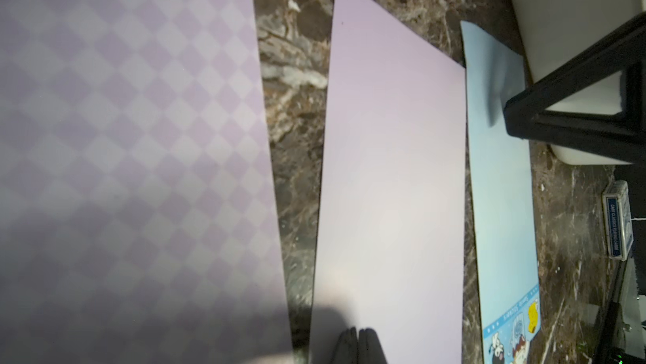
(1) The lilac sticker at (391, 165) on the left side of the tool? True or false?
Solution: false
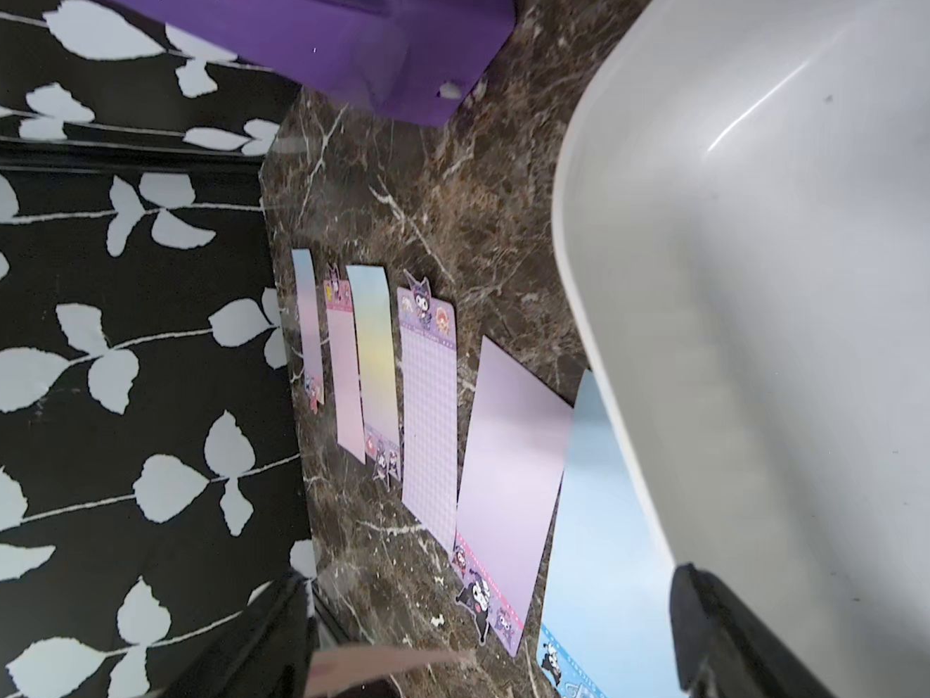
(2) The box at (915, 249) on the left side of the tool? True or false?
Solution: false
